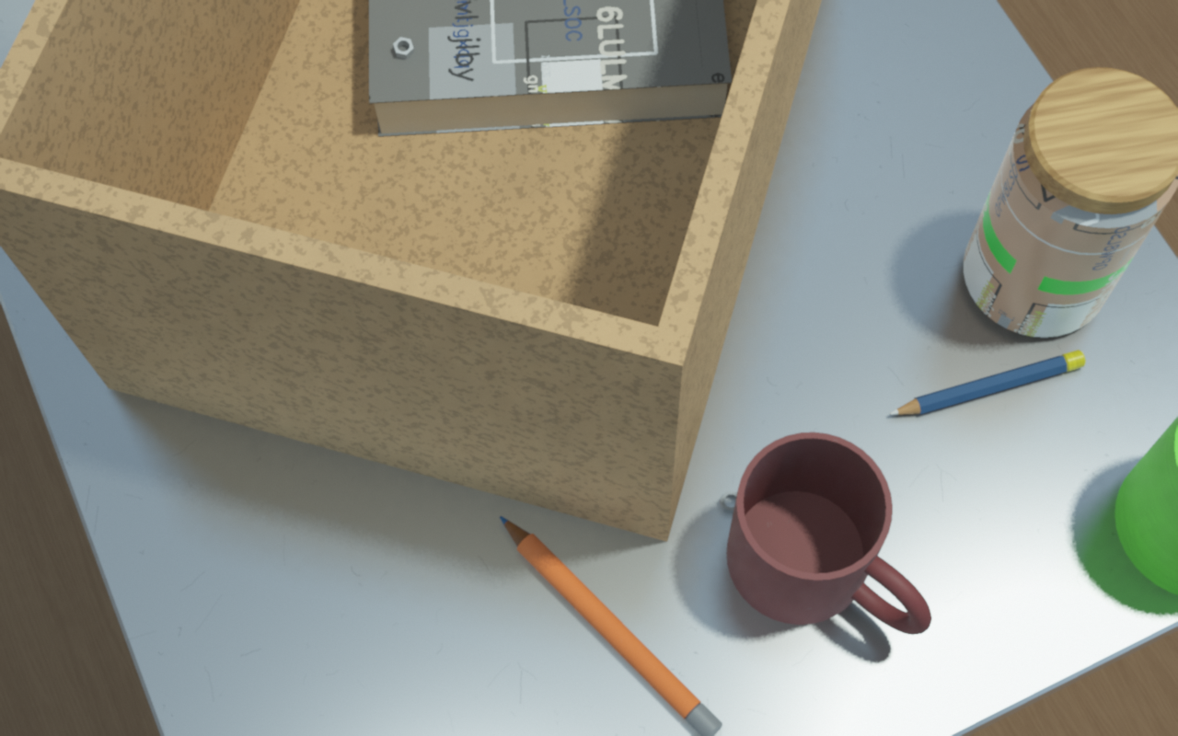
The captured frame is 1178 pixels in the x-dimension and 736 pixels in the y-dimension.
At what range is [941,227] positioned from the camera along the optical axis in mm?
870

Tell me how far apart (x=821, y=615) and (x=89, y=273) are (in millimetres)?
370

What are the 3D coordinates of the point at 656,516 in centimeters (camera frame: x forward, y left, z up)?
(77.3, -3.2, -7.1)

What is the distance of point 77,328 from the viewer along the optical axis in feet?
2.519

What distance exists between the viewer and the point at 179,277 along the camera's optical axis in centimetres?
66.9

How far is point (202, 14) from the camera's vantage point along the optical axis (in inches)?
31.72

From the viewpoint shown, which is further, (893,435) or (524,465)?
(893,435)

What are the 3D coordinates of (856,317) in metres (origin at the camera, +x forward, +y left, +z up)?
(0.850, -0.140, 0.026)

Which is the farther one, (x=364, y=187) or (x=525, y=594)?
(x=364, y=187)

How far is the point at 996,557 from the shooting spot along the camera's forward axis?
798 millimetres

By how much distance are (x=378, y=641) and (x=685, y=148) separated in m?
0.313

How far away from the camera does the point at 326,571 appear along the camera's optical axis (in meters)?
0.801

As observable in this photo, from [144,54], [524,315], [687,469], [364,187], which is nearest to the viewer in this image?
[524,315]

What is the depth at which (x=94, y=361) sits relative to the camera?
2.645 feet

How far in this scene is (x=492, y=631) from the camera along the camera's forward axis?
788 millimetres

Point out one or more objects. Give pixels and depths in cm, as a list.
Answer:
- pencil (993,383): 82.5 cm
- mug (817,530): 80.1 cm

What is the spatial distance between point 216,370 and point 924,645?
36.2cm

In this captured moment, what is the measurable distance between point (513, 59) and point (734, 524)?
29.1 cm
